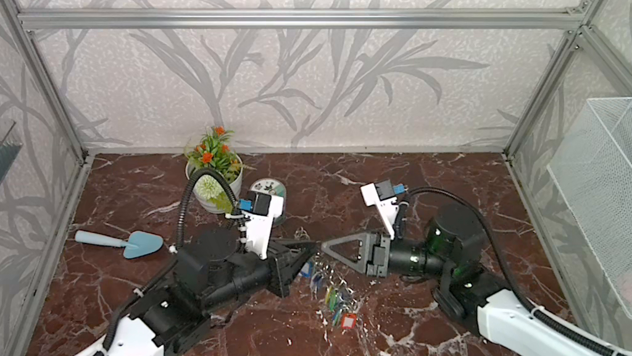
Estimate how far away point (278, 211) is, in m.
0.651
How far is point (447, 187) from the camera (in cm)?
116.8
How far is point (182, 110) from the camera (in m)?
1.185
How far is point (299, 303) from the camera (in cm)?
95.9
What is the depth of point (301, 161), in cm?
122.3
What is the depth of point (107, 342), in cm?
50.3
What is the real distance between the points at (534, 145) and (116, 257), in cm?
109.1
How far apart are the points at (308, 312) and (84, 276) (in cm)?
49.7
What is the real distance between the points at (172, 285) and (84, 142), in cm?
80.6
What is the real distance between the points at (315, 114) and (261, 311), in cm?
53.5
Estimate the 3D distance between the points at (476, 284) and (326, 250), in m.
0.218
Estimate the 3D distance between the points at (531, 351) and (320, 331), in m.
0.441
